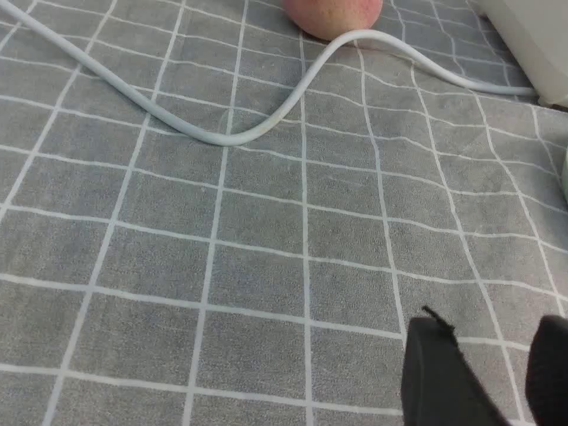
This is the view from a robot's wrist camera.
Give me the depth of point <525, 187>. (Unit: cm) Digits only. 36.4
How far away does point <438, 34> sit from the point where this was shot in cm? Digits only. 50.1
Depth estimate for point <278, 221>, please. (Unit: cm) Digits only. 27.8
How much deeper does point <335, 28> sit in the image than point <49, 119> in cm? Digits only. 13.0
